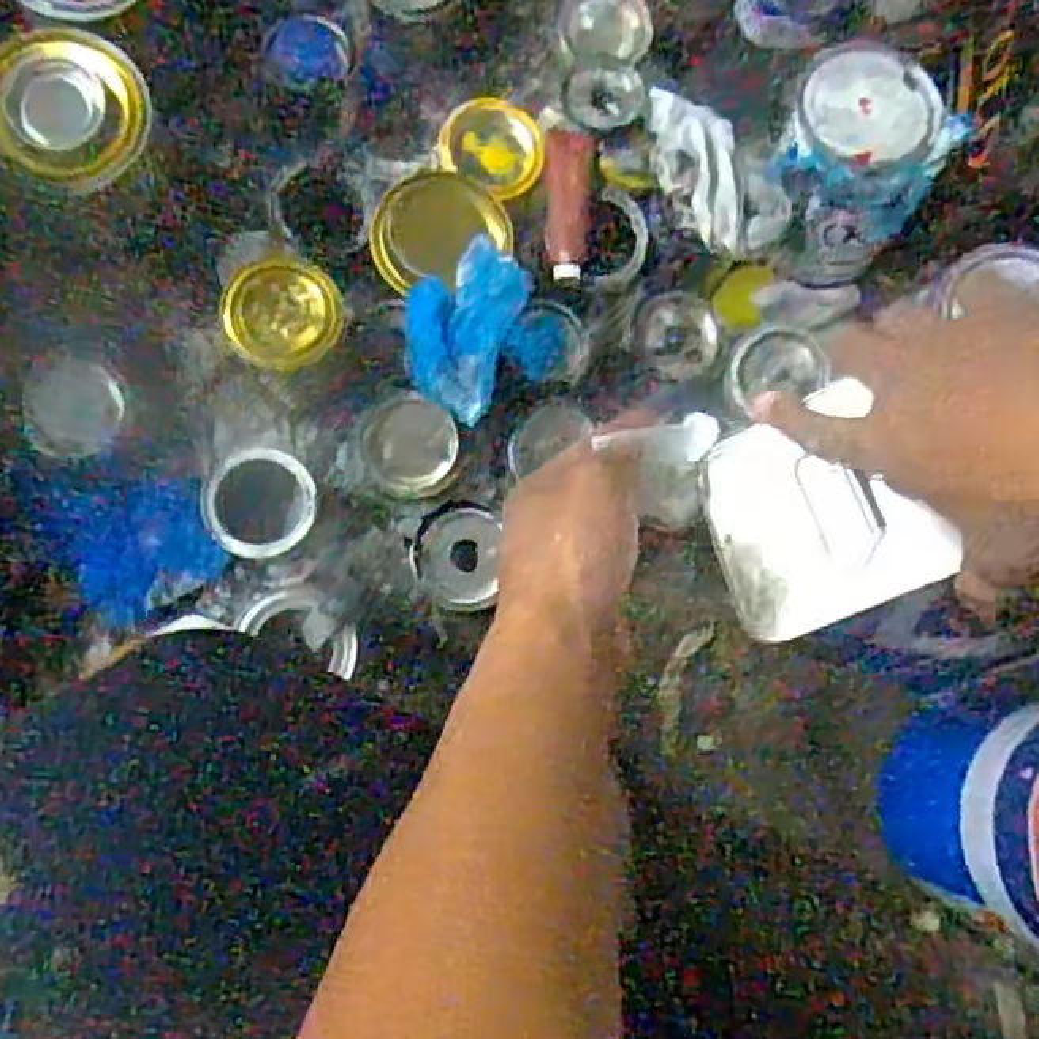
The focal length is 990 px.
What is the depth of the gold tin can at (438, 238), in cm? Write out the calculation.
Endpoints: (376, 270), (501, 203)
Physical size ≈ 9.9 cm
Size in pixels = √((501 - 376)² + (270 - 203)²) = 142 px
Depth = focal length · physical size / size in pixels = 990 · 9.9 / 142 = 69.0 cm
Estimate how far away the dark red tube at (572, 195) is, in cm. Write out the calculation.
Endpoints: (570, 129), (561, 282)
Physical size ≈ 11.0 cm
Size in pixels = √((570 - 561)² + (282 - 129)²) = 153 px
Depth = focal length · physical size / size in pixels = 990 · 11.0 / 153 = 71.2 cm
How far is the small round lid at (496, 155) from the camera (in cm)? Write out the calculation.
Endpoints: (443, 123), (540, 175)
Physical size ≈ 8.0 cm
Size in pixels = √((540 - 443)² + (175 - 123)²) = 110 px
Depth = focal length · physical size / size in pixels = 990 · 8.0 / 110 = 72.0 cm
